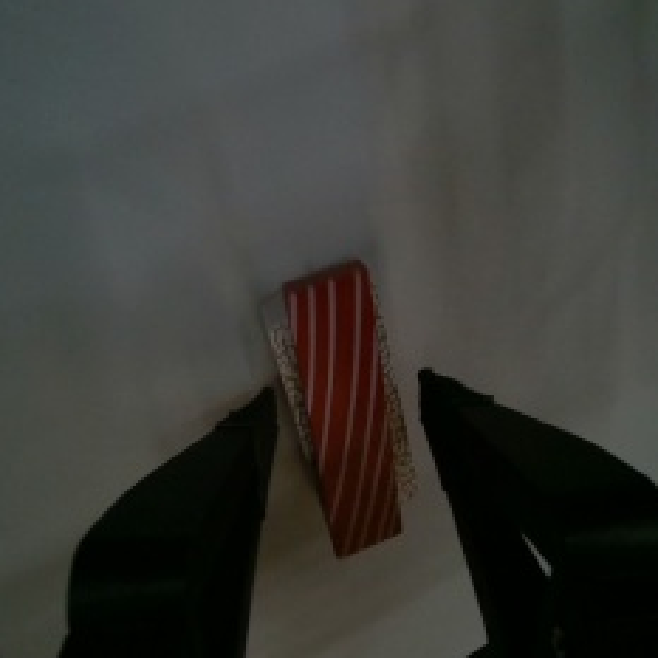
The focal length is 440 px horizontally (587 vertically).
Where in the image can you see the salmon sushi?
[345,408]

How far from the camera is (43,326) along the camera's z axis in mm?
156

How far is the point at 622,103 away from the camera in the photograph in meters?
0.181

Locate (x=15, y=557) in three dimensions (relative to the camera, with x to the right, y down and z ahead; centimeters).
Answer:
(-12.1, 6.6, 17.2)

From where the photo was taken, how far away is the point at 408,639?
23.1 centimetres

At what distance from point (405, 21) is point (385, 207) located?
0.163ft

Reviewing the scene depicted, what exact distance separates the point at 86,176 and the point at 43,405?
0.065 meters

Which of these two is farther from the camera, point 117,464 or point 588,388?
point 588,388

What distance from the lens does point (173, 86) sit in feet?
0.480

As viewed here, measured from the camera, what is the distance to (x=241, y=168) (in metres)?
0.157

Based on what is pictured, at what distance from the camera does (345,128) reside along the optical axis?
6.36 inches

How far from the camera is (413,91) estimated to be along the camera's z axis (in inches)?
6.42

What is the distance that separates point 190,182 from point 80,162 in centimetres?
3.5

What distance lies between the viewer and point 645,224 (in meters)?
0.199

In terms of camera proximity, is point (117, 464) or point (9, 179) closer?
point (9, 179)

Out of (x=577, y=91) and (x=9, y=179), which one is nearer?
(x=9, y=179)

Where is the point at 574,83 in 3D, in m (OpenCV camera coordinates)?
(0.099, -0.075, 0.175)

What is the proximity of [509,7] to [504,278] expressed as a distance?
80 millimetres
